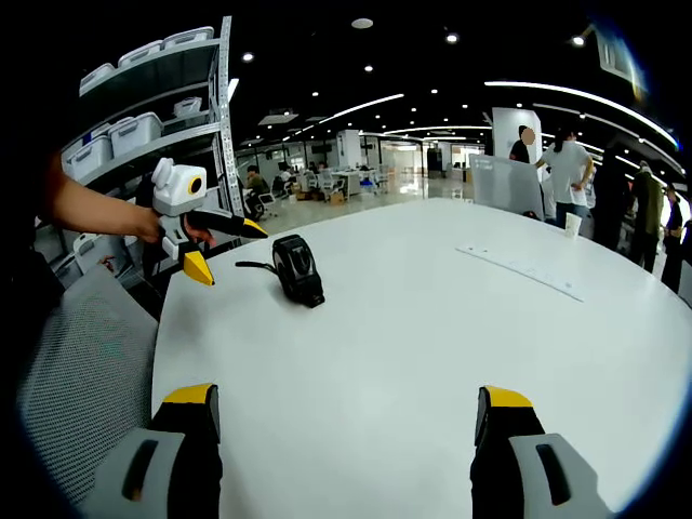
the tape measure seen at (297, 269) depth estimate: 30.5 cm
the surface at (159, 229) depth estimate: 23.4 cm
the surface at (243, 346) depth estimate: 25.0 cm
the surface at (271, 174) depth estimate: 506.1 cm
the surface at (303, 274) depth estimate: 30.9 cm
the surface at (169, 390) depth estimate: 17.9 cm
